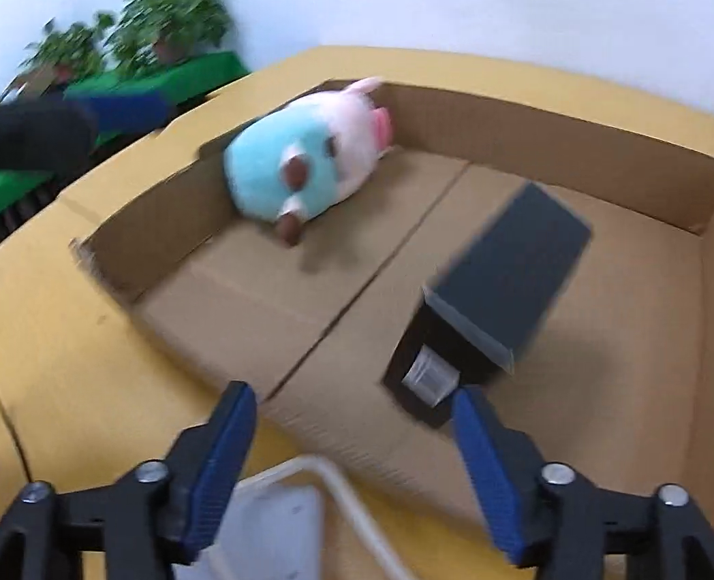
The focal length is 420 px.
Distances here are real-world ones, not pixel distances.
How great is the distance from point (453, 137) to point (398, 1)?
0.642m

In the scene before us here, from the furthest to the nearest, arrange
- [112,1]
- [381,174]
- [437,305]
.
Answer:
[112,1]
[381,174]
[437,305]

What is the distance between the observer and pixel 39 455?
0.248 m

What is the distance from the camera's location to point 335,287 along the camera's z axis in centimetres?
33.5

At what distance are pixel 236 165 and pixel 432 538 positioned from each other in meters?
0.325

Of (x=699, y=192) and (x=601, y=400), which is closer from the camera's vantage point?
(x=601, y=400)

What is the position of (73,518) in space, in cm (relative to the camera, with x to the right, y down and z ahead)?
(-5.7, 4.7, 6.1)

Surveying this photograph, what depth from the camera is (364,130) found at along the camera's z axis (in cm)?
39.8

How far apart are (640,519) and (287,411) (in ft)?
0.747

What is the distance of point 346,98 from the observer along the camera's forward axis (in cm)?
39.5

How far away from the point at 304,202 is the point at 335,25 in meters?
0.841

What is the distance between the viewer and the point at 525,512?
7.0 centimetres

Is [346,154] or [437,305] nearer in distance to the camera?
[437,305]

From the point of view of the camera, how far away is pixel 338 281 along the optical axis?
1.111 feet

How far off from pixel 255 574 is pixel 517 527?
0.578ft

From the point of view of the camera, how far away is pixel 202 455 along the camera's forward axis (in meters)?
0.083

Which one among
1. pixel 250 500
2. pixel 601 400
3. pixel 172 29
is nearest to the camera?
pixel 250 500

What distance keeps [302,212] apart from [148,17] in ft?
3.566

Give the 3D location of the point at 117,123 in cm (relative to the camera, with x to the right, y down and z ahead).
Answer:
(-11.3, -7.8, 16.3)

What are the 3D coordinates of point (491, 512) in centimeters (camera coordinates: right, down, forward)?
(3.0, 5.1, 8.2)

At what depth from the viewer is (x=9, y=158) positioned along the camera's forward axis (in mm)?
91

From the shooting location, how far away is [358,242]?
14.54 inches

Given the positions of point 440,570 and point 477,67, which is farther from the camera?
point 477,67
